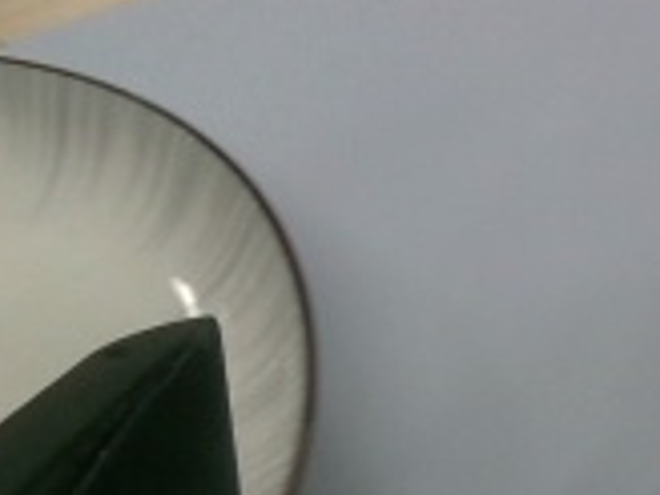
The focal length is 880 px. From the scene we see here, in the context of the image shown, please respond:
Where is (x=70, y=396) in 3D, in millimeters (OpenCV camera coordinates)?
(-21, 13, 80)

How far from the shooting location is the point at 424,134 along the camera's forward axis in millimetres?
251

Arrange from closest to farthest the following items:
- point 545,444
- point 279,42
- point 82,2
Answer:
point 545,444 < point 279,42 < point 82,2

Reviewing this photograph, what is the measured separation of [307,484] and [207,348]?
104mm

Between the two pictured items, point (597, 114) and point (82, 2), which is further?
point (82, 2)

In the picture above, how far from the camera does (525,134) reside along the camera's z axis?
250mm

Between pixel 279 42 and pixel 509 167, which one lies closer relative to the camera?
pixel 509 167

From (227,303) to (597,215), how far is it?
100mm

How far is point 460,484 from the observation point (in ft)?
0.599

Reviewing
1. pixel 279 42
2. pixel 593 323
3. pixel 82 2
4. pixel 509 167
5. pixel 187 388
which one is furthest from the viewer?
pixel 82 2

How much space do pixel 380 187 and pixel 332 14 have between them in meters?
0.076

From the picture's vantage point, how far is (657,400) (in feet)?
0.631

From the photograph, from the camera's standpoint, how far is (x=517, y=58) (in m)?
0.272

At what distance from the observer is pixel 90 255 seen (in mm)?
224

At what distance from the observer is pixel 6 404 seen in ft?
0.659

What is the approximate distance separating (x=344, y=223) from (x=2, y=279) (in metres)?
0.079

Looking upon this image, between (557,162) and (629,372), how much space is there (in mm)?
70

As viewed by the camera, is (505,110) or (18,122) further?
(505,110)

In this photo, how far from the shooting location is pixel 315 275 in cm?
22.1

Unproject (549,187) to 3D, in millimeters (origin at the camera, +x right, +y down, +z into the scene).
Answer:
(60, -17, 236)

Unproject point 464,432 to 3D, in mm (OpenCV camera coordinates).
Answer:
(30, 41, 190)

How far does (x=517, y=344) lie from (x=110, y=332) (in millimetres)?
92

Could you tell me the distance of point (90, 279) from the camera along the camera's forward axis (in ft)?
0.723
